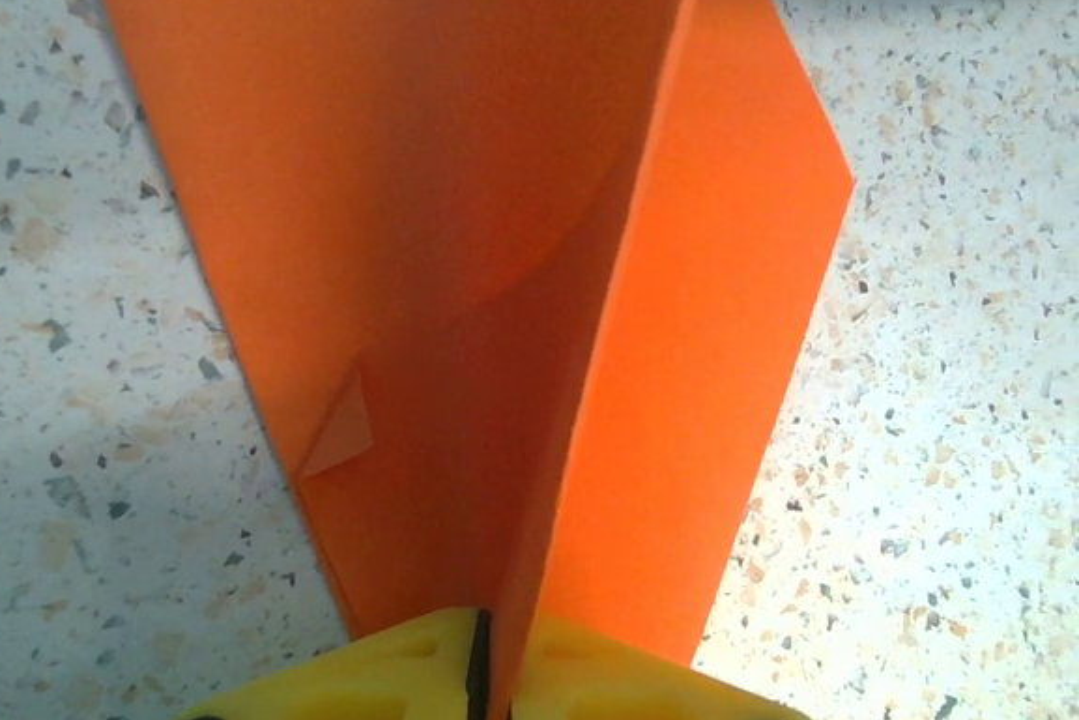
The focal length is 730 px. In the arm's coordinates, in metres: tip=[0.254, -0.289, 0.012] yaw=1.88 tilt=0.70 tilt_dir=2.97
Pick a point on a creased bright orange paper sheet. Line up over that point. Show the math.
Creased bright orange paper sheet: pixel (511, 182)
Where the gripper would land: (482, 639)
Gap right in the image ≈ 0.003 m
Gap up in the image ≈ 0.063 m
Image right, in the arm's axes = (cos(yaw), sin(yaw)) = (cos(1.88), sin(1.88)) = (-0.304, 0.953)
Image up, in the arm's axes = (-sin(yaw), cos(yaw)) = (-0.953, -0.304)
Move = gap right × image right + gap up × image up = 0.003 × (-0.304, 0.953) + 0.063 × (-0.953, -0.304) = (-0.061, -0.016) m
Goal = tip + move = (0.254, -0.289) + (-0.061, -0.016) = (0.193, -0.305) m
Distance to move = √((-0.061)² + (-0.016)²) = 0.063 m
Lined up already (within 0.02 m)? 0.063 ≥ 0.02, so no
